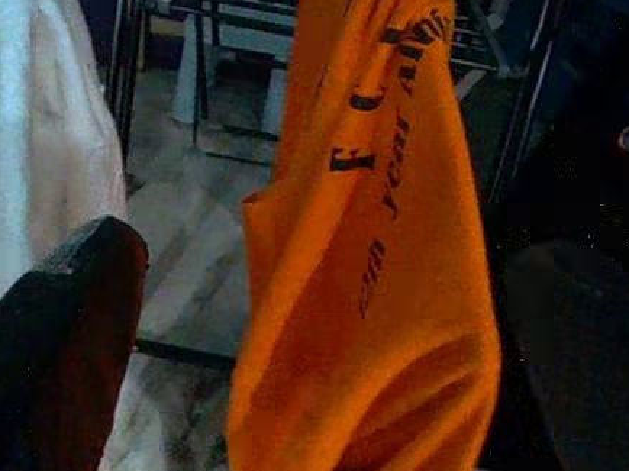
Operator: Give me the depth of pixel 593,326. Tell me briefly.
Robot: Approximately 79 millimetres.
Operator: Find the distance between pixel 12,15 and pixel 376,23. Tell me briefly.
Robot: 148 millimetres
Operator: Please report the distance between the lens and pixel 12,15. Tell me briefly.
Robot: I'd say 227 millimetres.
